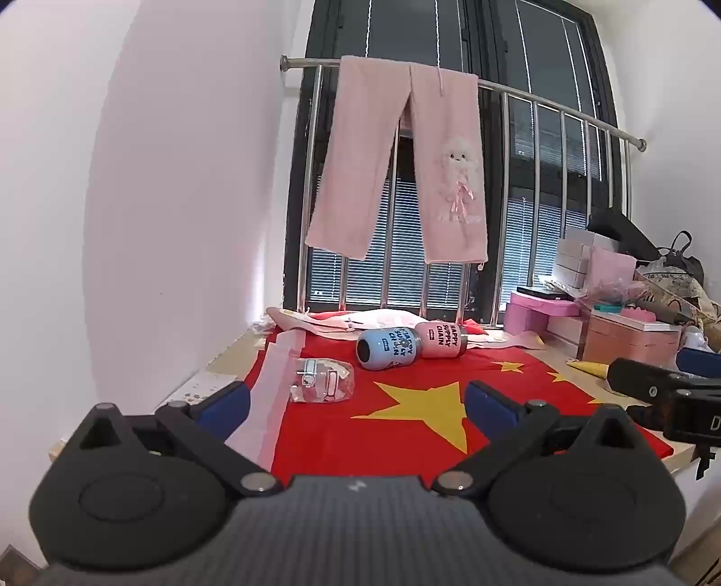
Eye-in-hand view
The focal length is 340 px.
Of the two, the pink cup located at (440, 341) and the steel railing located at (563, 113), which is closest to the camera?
the pink cup
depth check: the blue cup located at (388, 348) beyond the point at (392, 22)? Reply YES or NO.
NO
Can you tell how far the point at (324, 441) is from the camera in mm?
approximately 381 millimeters
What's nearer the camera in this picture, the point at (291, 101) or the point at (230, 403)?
the point at (230, 403)
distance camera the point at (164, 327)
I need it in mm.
approximately 425 millimeters
